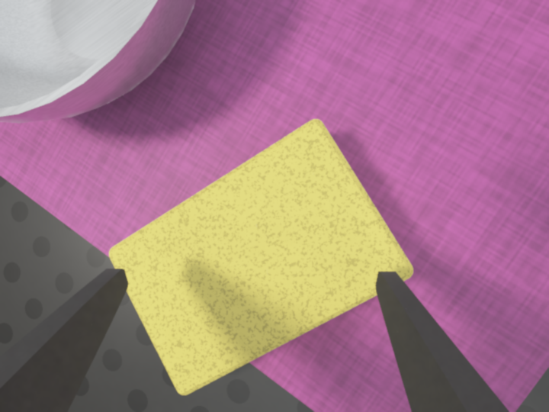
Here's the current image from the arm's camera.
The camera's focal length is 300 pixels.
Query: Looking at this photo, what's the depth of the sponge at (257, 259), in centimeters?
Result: 12.0 centimeters
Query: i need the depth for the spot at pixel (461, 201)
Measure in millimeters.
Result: 132 millimeters
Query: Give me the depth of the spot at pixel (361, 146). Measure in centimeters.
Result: 14.0 centimeters
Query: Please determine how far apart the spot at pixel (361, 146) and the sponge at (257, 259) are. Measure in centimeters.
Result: 7.1 centimeters
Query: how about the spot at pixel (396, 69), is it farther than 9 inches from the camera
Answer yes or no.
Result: no
